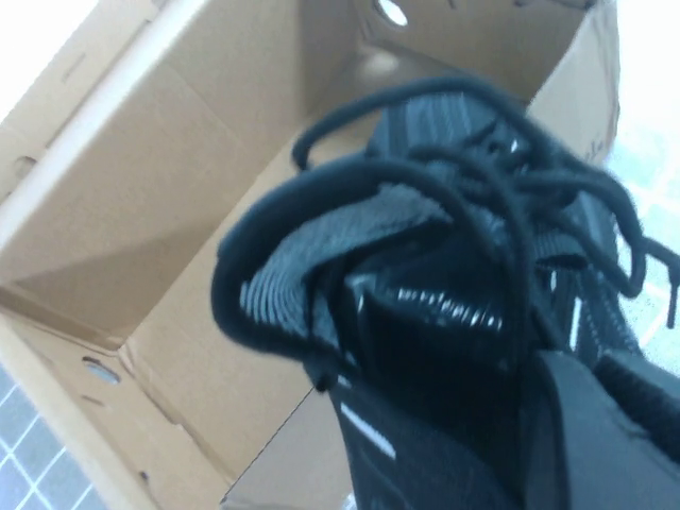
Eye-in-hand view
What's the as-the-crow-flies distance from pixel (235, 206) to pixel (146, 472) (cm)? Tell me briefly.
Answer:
My estimate is 21.6 cm.
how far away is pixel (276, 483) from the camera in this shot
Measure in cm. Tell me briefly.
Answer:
I'd say 30.4 cm.
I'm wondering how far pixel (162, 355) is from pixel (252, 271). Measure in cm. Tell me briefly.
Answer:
Approximately 35.8 cm.
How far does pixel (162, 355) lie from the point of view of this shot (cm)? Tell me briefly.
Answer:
46.3 cm, roughly.
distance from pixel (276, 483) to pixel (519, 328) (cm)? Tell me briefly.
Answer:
Estimated: 20.9 cm.
